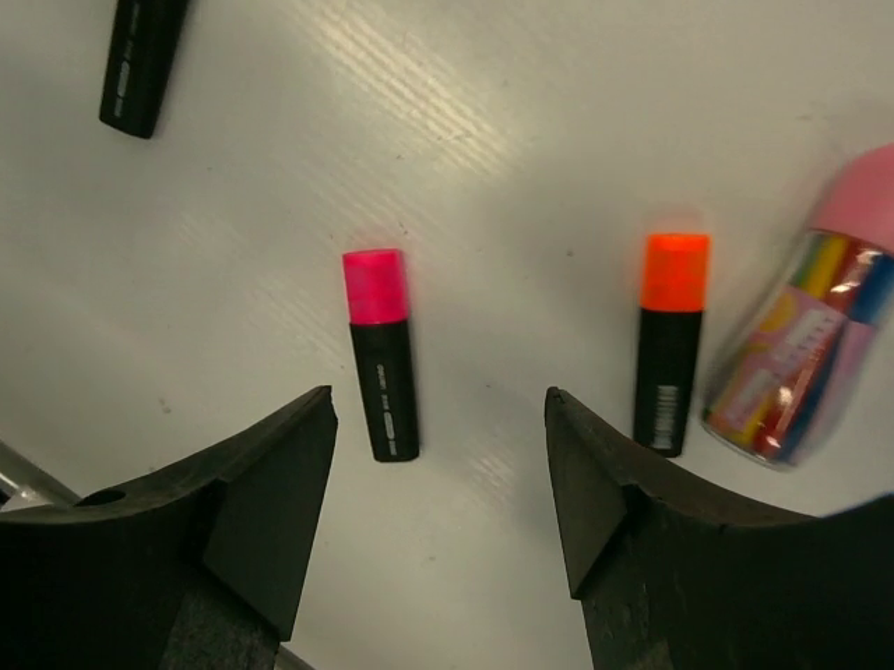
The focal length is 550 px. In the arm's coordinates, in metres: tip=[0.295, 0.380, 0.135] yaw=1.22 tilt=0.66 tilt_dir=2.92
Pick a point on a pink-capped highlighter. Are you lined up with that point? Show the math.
Pink-capped highlighter: at (373, 272)
Going straight down, the gripper lands at: (474, 319)
Gap right in the picture ≈ -0.043 m
Gap up in the picture ≈ 0.024 m
Picture right, in the arm's axes = (cos(yaw), sin(yaw)) = (cos(1.22), sin(1.22)) = (0.344, 0.939)
Picture up, in the arm's axes = (-sin(yaw), cos(yaw)) = (-0.939, 0.344)
Move = gap right × picture right + gap up × picture up = -0.043 × (0.344, 0.939) + 0.024 × (-0.939, 0.344) = (-0.037, -0.032) m
New position = tip + move = (0.295, 0.380) + (-0.037, -0.032) = (0.258, 0.348) m
Length of the move = √((-0.037)² + (-0.032)²) = 0.049 m
Lined up (within 0.02 m)? 0.049 ≥ 0.02, so no
